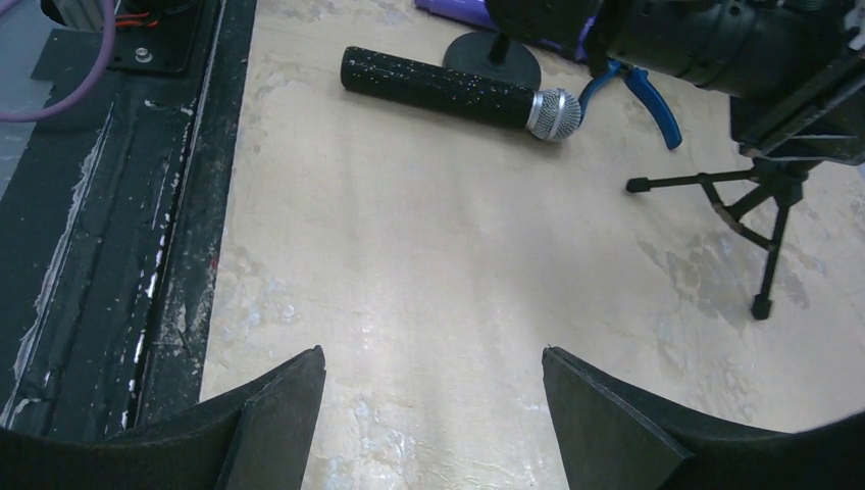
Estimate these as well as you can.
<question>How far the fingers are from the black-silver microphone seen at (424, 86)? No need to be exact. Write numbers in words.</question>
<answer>Thirty-three centimetres</answer>
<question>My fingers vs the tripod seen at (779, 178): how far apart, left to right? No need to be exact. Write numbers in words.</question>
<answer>Right twenty-eight centimetres</answer>
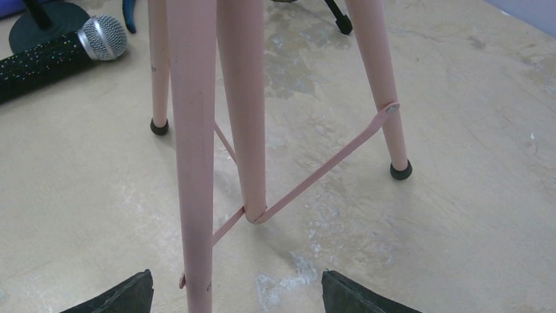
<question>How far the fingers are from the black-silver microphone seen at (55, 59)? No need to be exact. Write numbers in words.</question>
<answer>Thirty-nine centimetres</answer>
